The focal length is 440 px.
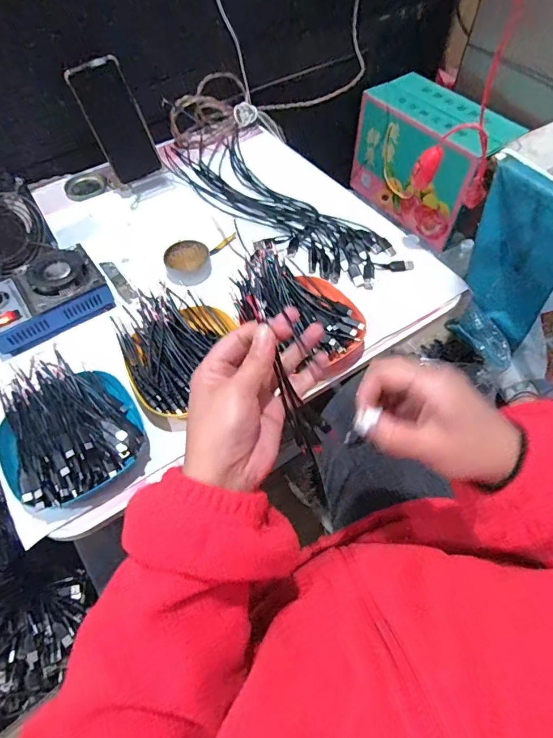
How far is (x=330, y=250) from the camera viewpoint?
630mm

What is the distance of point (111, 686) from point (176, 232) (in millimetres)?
573

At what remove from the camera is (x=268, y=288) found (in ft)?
1.804

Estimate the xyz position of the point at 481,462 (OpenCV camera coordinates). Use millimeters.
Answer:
(139, 63, 301)

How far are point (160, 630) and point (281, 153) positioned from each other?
0.762 m

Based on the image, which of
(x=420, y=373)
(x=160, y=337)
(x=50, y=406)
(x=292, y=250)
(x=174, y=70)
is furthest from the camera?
(x=174, y=70)

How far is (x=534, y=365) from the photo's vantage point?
2.973ft

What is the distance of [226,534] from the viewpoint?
27.4 cm

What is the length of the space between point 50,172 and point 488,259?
80.2 cm

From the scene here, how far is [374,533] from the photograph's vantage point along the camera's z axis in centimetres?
47.4

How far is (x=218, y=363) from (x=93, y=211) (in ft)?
1.677

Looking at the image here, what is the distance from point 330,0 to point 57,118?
0.536 m

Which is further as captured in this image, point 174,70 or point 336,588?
point 174,70

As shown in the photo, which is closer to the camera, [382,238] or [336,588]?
[336,588]

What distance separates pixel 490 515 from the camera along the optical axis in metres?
0.325

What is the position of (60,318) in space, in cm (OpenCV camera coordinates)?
(-26.9, -6.3, 55.3)

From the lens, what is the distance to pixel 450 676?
234 millimetres

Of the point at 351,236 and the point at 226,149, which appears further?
the point at 226,149

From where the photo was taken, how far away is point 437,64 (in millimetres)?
1006

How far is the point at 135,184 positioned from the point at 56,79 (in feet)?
0.591

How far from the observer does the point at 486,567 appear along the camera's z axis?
329 millimetres

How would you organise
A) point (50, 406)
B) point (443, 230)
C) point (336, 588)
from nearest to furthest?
point (336, 588) < point (50, 406) < point (443, 230)

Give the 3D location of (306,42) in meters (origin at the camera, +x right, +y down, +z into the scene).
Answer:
(0.059, -0.631, 0.858)
